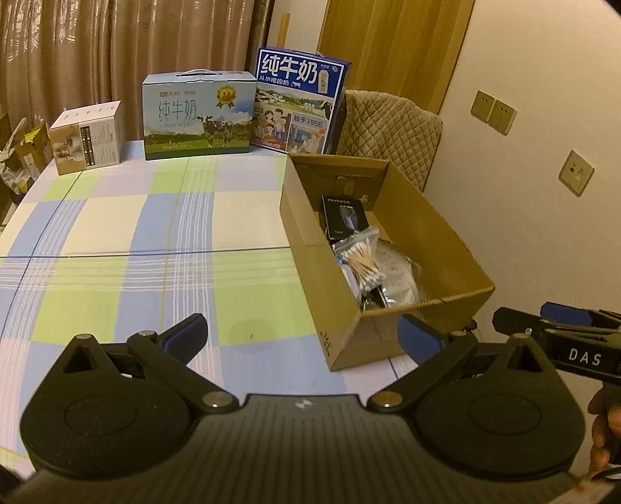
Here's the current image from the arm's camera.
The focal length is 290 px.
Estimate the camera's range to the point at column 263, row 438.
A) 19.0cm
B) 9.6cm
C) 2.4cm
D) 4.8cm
D
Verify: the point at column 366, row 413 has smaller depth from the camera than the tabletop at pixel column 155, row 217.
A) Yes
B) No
A
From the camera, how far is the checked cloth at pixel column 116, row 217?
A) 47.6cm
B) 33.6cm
A
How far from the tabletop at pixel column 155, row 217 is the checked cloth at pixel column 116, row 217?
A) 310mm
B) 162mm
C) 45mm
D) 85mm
D
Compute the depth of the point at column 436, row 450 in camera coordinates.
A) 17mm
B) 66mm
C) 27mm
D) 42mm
D
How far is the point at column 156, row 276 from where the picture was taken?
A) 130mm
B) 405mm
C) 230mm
B
